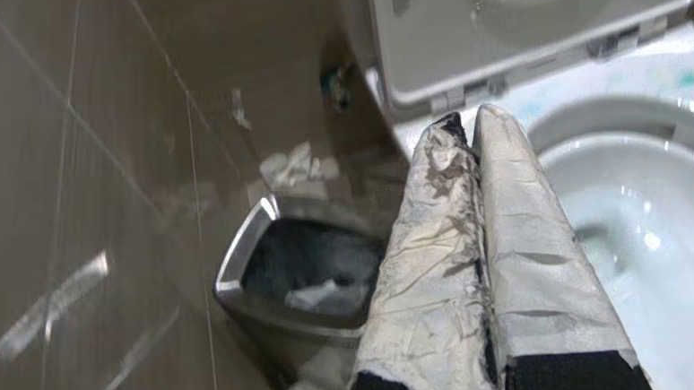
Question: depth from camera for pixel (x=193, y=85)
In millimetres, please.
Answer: 1083 mm

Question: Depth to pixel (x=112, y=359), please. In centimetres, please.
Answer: 52.5 cm

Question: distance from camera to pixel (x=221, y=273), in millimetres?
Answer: 816 mm

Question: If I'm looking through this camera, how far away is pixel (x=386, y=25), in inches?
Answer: 24.6 in

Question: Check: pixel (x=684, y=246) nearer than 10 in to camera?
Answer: no

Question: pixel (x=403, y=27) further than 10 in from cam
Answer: yes

